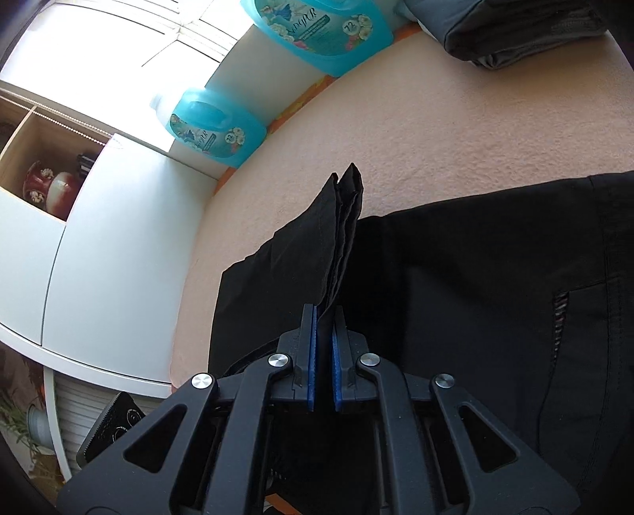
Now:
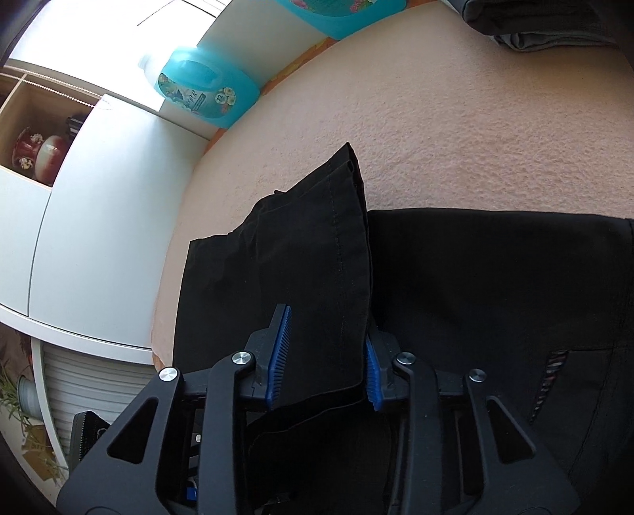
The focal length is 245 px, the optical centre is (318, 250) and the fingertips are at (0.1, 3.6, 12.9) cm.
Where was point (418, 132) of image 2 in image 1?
[420, 152]
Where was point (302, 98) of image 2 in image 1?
[311, 134]
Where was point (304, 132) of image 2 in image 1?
[319, 163]
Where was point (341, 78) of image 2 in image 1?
[346, 112]
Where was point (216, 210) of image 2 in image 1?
[237, 241]
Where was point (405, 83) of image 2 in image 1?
[404, 112]
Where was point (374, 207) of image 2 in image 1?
[388, 213]
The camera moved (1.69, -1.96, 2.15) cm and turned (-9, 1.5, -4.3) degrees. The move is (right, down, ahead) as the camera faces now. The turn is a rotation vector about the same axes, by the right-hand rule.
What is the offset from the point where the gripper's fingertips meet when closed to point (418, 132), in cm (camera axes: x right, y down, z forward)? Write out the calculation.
In image 1: (420, 152)
Lens distortion: too large to triangulate
Depth ≈ 13.2 cm
Right of the camera ≈ 6.3 cm
Down from the camera ≈ -7.5 cm
From the fingertips = (right, down, depth) − fingertips = (6.3, -7.5, 13.2) − (0.1, 3.6, 12.9) = (6.2, -11.1, 0.3) cm
Between the fingers? no
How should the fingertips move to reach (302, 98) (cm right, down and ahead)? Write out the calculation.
In image 1: (311, 134)
Lens distortion: too large to triangulate
Depth ≈ 25.9 cm
Right of the camera ≈ -2.0 cm
Down from the camera ≈ -18.7 cm
From the fingertips = (right, down, depth) − fingertips = (-2.0, -18.7, 25.9) − (0.1, 3.6, 12.9) = (-2.1, -22.3, 13.0) cm
Between the fingers? no
